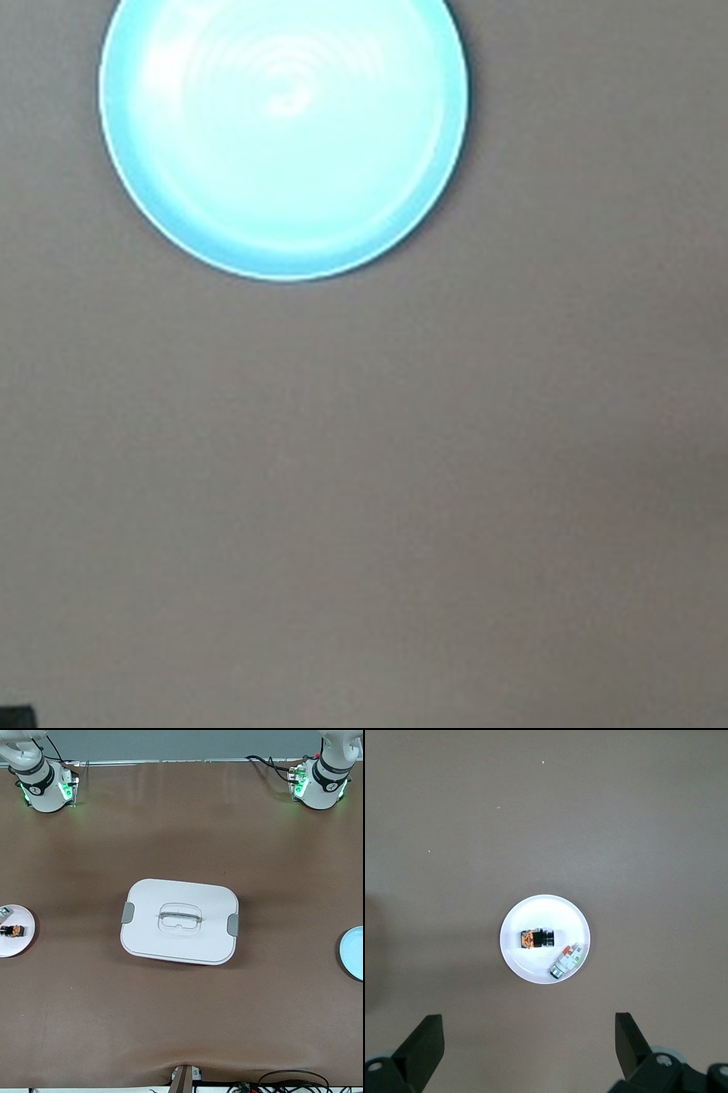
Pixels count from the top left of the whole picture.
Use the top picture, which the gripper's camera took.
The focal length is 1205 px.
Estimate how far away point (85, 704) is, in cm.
67.2
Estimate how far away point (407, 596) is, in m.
0.655
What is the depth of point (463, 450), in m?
0.642
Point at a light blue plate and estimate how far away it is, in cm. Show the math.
Position in the image: (286, 91)
Edges: (100, 93), (469, 93)
Size in the image = 469 − 100 = 369 px
Real size ≈ 18.6 cm
Distance from the camera = focal length × real size / size in the image = 1205 × 18.6 / 369 = 60.7 cm
